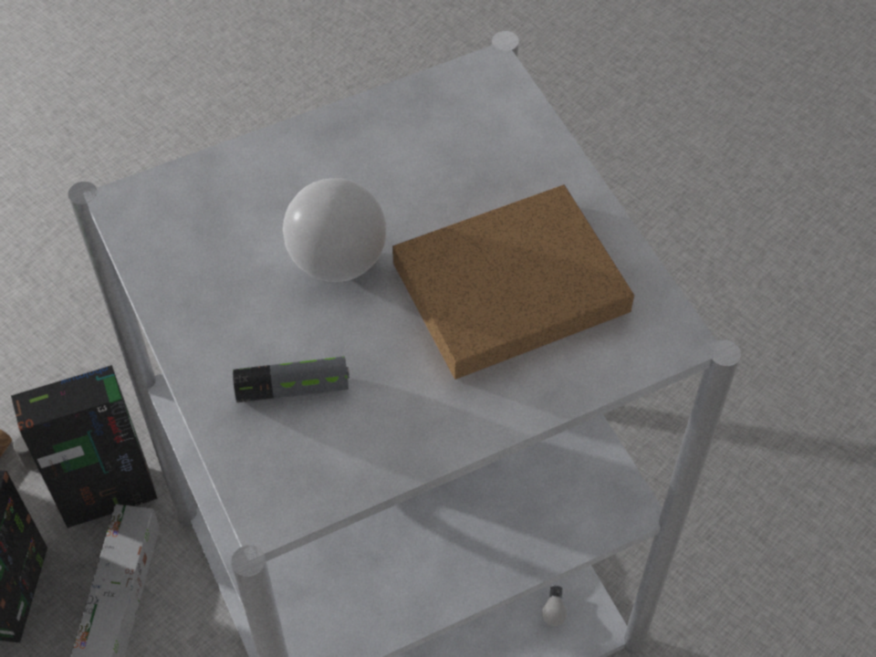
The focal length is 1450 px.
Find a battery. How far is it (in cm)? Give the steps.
Location: (290, 379)
Endpoints: (234, 386), (348, 372)
Apparent size = sqrt((348 - 234)^2 + (386 - 372)^2) = 115 px
Actual size ≈ 7.0 cm
Distance = focal length * actual size / apparent size = 1450 * 7.0 / 115 = 88.3 cm
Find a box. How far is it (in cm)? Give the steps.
Location: (85, 445)
Endpoints: (36, 463), (134, 430)
Apparent size = sqrt((134 - 36)^2 + (463 - 430)^2) = 103 px
Actual size ≈ 9.1 cm
Distance = focal length * actual size / apparent size = 1450 * 9.1 / 103 = 128.1 cm
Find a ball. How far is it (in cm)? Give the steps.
Location: (334, 230)
Endpoints: (283, 229), (386, 229)
Apparent size = 386 - 283 = 103 px
Actual size ≈ 6.5 cm
Distance = focal length * actual size / apparent size = 1450 * 6.5 / 103 = 91.5 cm
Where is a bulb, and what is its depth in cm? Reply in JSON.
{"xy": [555, 607], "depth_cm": 133.3}
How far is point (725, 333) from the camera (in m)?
1.537
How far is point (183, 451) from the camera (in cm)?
116.5
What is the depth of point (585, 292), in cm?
92.2
